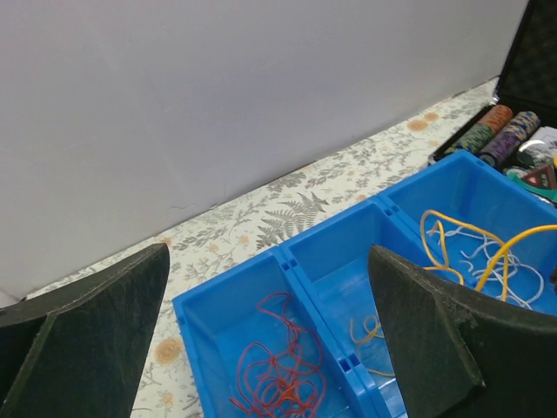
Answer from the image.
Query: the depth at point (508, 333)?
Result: Close to 6.3 centimeters.
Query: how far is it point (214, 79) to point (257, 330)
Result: roughly 38.1 centimeters
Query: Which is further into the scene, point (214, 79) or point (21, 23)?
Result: Probably point (214, 79).
